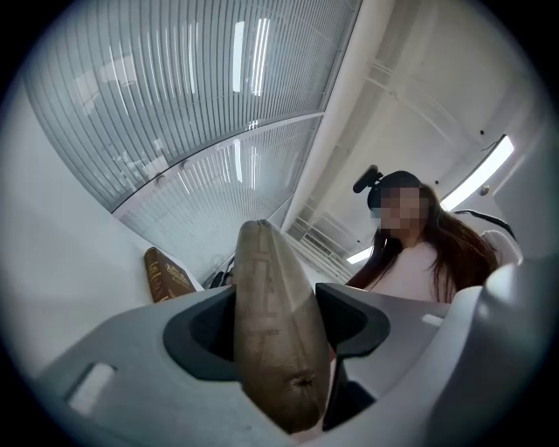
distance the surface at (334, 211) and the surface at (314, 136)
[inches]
roughly 84.4 inches

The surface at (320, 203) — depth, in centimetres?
roughly 305.7 centimetres

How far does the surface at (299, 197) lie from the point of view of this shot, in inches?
roughly 87.2 inches

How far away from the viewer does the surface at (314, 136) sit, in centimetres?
roughly 112.6 centimetres

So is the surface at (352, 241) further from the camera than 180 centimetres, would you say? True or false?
true

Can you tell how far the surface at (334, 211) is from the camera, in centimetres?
roughly 295.1 centimetres

